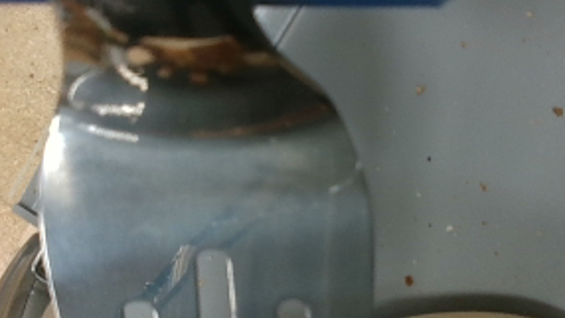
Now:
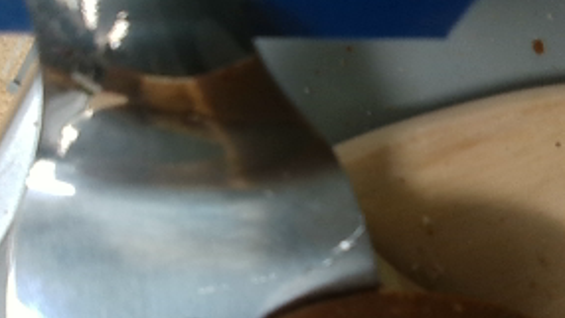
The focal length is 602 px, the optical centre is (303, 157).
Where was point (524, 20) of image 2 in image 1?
[399, 267]
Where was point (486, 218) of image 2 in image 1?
out of view
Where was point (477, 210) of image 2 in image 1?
out of view
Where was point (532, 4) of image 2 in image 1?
[404, 257]
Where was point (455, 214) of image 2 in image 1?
out of view
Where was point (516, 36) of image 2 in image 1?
[395, 276]
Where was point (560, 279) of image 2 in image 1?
out of view
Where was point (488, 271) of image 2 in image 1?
out of view
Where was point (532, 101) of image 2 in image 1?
out of view
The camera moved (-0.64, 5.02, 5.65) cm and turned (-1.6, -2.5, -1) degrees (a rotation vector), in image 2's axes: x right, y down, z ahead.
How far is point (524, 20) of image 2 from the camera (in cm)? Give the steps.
Same point in image 1: (399, 267)
Lens distortion: small
With the camera's turn undone = (399, 267) rotated by (1.6, 2.5, 1) degrees = (424, 252)
Shift in y = 252 − 20 = 232 px
Pixels from centre = 252 − 157 = 95 px
Depth = (focal length × move down − pixels from centre × move ahead) ÷ shift = (602 × 5.02 − 95 × 5.65) ÷ 232 = (3022.04 − 536.75) ÷ 232 = 2485.29 ÷ 232 = 10.7 cm
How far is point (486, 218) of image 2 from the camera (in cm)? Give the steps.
Same point in image 1: out of view, so can't triangulate
Depth by eye ≈ 9.9 cm
